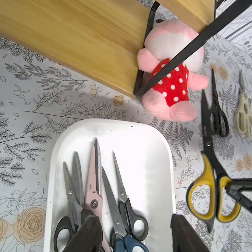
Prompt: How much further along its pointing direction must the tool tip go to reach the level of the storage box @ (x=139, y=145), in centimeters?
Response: Approx. 17.7 centimeters

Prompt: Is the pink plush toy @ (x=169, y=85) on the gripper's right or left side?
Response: Right

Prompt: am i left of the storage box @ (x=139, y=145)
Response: Yes

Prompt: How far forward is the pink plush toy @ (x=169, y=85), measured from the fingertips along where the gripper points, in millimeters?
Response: Approx. 216 millimeters

